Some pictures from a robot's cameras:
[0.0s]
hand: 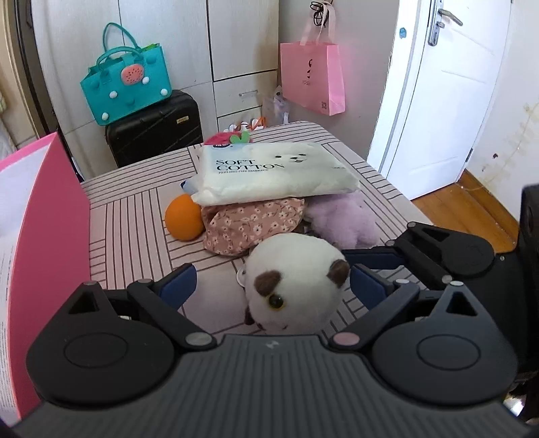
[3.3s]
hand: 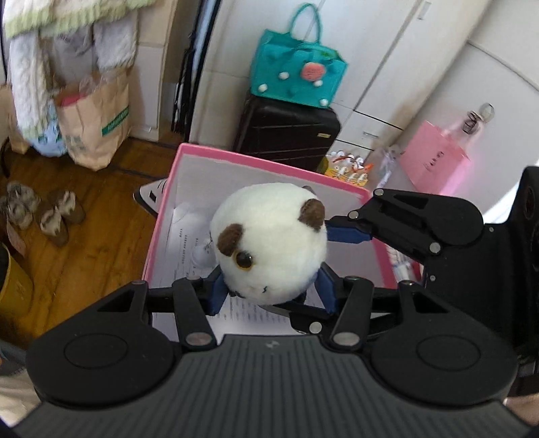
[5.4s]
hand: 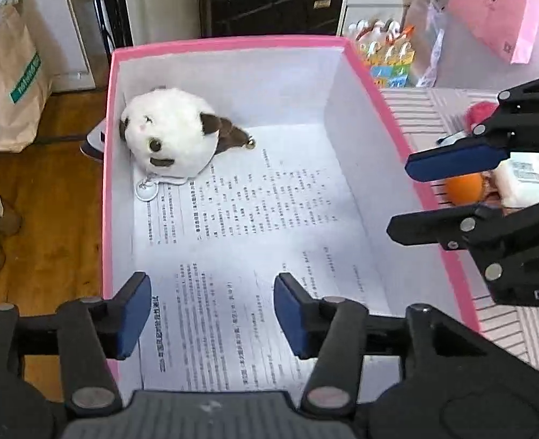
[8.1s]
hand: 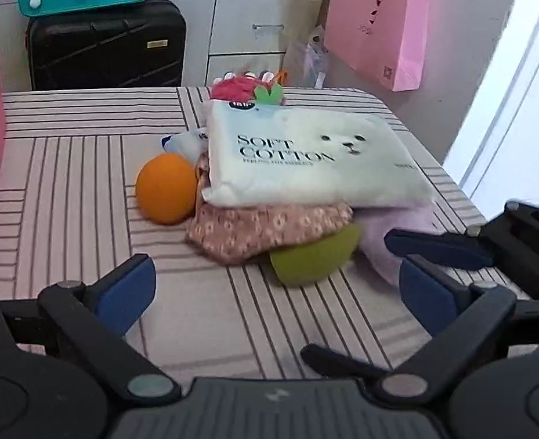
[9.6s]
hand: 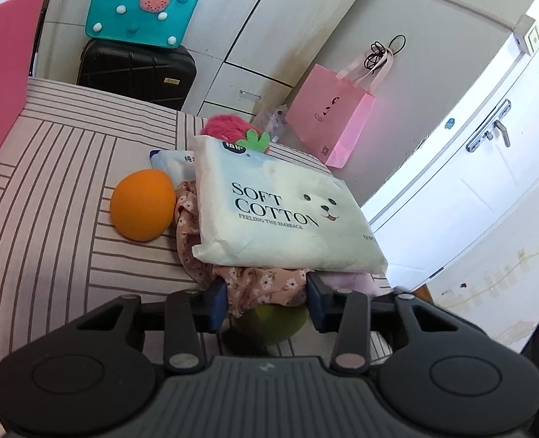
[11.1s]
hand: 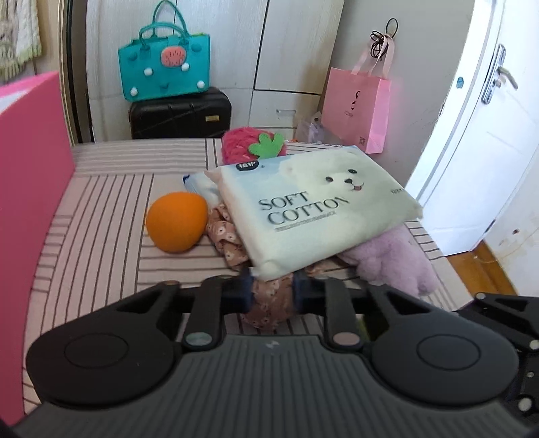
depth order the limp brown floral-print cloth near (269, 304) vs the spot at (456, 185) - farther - The spot at (456, 185)
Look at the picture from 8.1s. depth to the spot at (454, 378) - 6.4 cm
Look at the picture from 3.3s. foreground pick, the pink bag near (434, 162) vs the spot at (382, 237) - The spot at (382, 237)
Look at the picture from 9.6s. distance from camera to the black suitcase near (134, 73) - 64.3 cm
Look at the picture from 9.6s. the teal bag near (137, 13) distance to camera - 54.0 cm
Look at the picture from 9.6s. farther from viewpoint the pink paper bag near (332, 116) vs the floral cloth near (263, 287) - The pink paper bag
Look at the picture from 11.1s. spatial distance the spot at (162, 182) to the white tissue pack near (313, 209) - 15.0 cm
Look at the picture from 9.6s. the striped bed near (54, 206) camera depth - 14.0 cm
